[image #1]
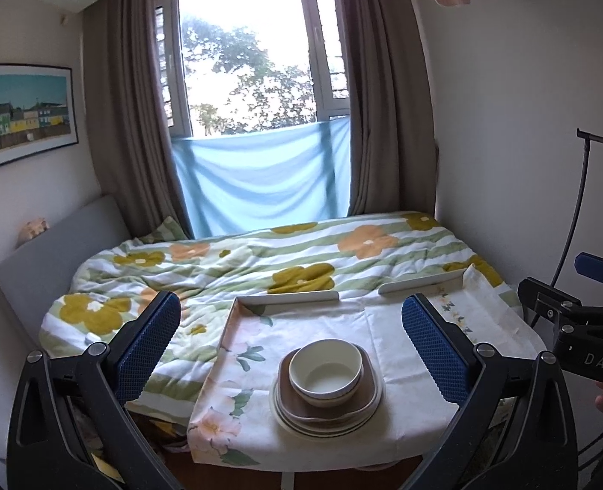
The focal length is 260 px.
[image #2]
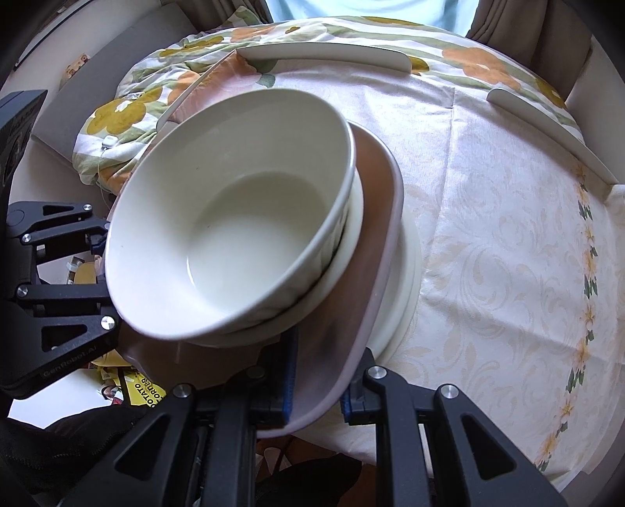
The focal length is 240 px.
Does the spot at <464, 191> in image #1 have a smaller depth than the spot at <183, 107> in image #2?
no
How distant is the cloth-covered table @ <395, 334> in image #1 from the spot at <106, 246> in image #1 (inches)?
58.6 in
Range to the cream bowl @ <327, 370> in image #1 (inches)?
15.5 in
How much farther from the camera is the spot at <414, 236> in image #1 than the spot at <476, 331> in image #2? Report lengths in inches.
43.7 in
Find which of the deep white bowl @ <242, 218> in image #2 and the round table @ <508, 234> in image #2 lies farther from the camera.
the round table
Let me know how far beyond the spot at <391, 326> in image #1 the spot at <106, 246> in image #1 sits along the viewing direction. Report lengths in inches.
26.1 in
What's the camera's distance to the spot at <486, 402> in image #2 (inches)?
4.6 in
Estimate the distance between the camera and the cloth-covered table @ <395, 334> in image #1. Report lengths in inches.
20.6 in
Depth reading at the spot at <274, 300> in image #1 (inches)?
25.7 in
